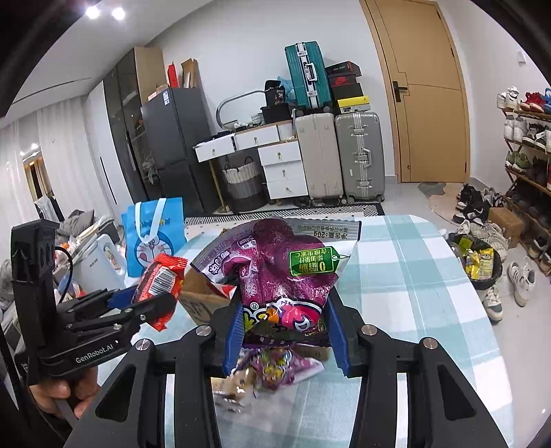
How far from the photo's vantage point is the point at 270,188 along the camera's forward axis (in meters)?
2.11

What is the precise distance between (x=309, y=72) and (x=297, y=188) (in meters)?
1.14

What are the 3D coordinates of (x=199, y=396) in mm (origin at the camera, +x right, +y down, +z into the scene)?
(-25, 47, 45)

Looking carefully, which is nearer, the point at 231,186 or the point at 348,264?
the point at 348,264

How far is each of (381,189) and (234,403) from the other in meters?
1.96

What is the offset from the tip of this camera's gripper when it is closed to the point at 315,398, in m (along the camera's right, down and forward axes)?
(0.036, 0.166, 0.079)

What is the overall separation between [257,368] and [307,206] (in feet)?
6.27

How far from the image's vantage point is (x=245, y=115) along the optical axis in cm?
215.9

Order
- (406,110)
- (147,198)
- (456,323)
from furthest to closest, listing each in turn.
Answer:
(147,198) > (406,110) > (456,323)

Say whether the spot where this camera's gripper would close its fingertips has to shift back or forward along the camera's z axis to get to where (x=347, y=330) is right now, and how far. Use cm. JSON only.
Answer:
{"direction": "back", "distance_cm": 5.1}

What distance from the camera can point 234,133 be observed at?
187.4 cm

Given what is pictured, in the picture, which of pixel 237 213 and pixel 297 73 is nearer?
pixel 297 73

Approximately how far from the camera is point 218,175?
7.778 feet

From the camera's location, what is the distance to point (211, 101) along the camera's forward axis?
6.975 feet

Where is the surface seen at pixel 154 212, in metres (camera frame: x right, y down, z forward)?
(-0.457, -0.089, 0.631)

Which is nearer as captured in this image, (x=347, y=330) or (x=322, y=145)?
(x=347, y=330)

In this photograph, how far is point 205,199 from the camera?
235.1 centimetres

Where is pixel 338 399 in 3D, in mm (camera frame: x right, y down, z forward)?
(65, 200, 200)

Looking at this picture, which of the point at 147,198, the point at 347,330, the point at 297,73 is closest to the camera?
the point at 347,330

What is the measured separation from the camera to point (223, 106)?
2.14m

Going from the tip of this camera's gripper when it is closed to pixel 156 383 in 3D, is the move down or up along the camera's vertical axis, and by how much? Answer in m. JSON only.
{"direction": "down", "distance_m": 0.018}

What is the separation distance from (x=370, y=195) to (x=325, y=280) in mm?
1926

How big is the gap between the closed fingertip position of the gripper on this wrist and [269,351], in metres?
0.13

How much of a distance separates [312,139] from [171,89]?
5.544ft

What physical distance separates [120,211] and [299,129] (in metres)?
3.30

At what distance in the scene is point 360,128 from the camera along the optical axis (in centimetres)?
155.1

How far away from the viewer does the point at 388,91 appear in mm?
1684
